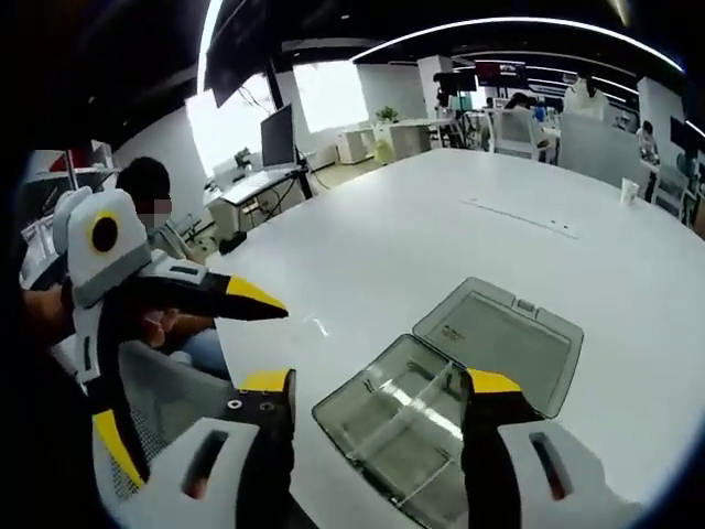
**Where along the depth axis is the surface at column 201, row 255, counting from the camera? Roughly is fine.**
roughly 2.62 metres

**Between the surface at column 407, row 82 and the surface at column 539, row 263, which is further from where the shot was taken?**
the surface at column 407, row 82

**When you look at this photo, can you tell me which of the two, the surface at column 285, row 174 or the surface at column 400, row 450, is positioned farther away from the camera that took it?**
the surface at column 285, row 174

